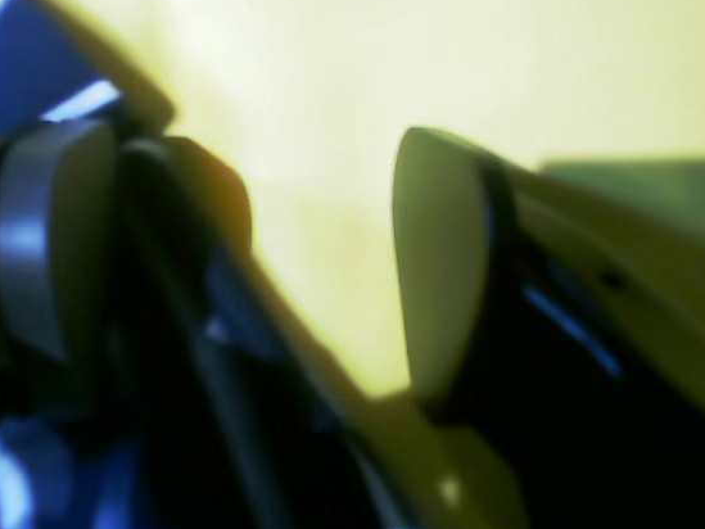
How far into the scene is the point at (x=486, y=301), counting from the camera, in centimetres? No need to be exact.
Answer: 8
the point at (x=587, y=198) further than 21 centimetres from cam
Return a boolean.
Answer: False
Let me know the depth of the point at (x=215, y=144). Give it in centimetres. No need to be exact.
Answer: 12
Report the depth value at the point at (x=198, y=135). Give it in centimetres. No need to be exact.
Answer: 12
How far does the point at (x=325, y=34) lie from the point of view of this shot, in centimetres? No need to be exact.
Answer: 12
